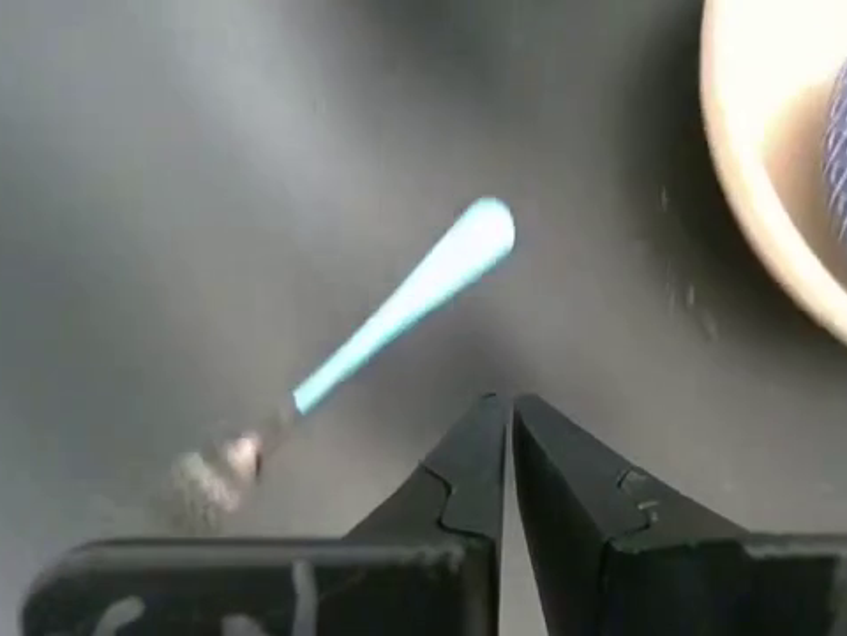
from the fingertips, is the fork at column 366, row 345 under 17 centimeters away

Yes.

